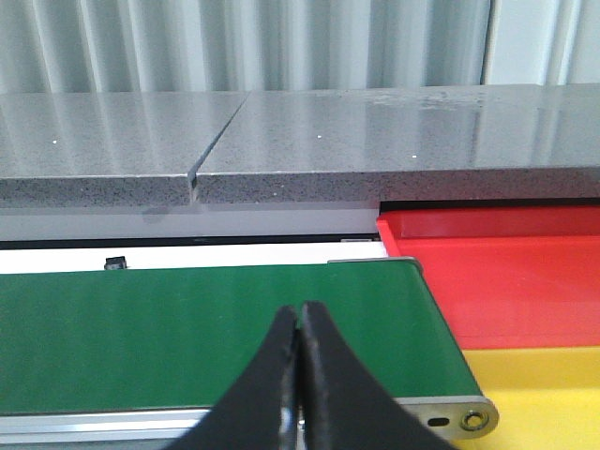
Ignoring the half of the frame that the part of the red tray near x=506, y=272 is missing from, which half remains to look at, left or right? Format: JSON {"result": "right"}
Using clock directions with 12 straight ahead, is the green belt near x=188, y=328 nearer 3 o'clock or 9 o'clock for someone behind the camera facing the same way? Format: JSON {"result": "9 o'clock"}
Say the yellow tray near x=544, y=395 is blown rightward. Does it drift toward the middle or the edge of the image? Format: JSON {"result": "the edge"}
